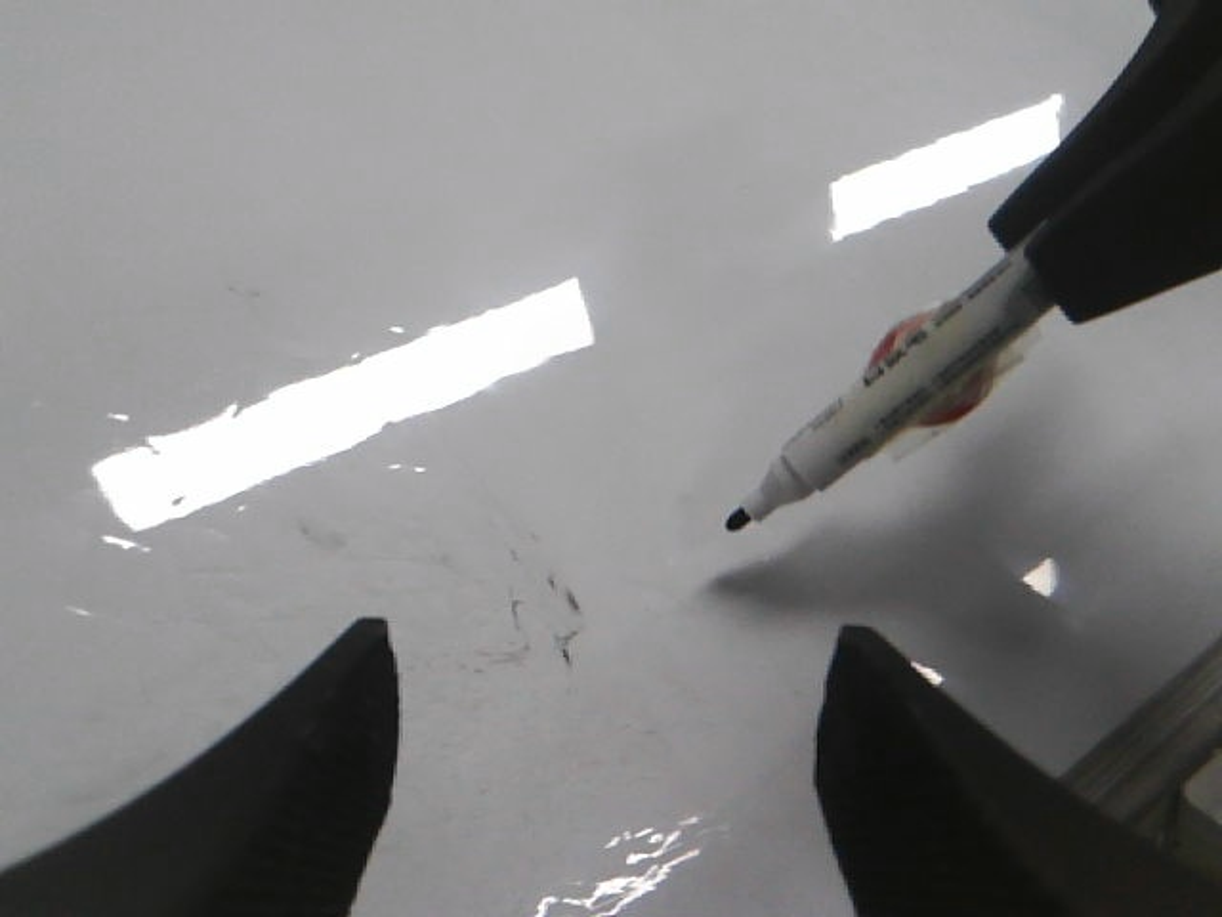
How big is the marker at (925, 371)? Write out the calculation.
Real span ≈ 10.2 cm
Edges: (731, 529), (1038, 280)
Span in the image = √((1038 − 731)² + (529 − 280)²) = 395 px
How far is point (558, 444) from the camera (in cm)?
26.2
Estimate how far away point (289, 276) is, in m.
0.26
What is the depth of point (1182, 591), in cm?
30.7
